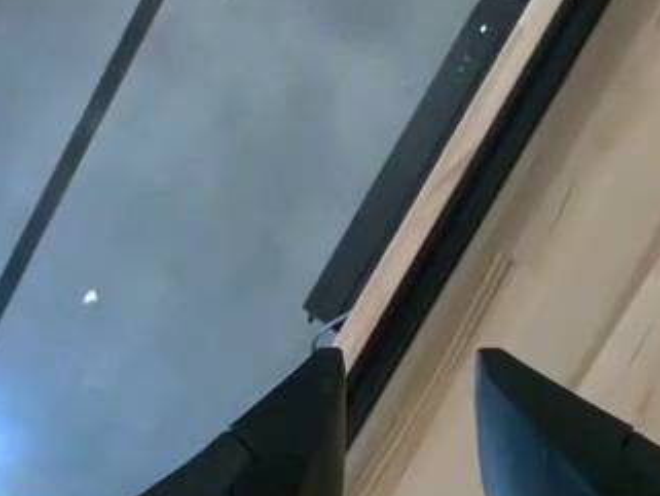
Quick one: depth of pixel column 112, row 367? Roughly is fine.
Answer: roughly 64 inches
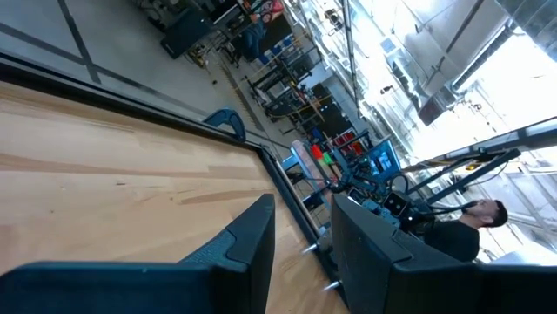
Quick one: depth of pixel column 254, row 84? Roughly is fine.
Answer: roughly 197 inches
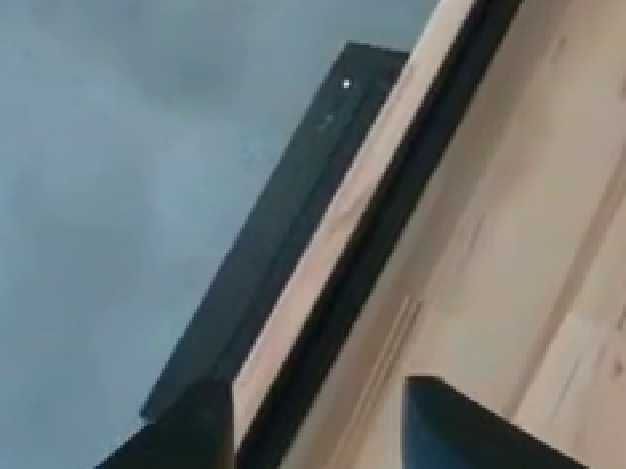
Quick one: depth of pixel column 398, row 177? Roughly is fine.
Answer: roughly 19 inches
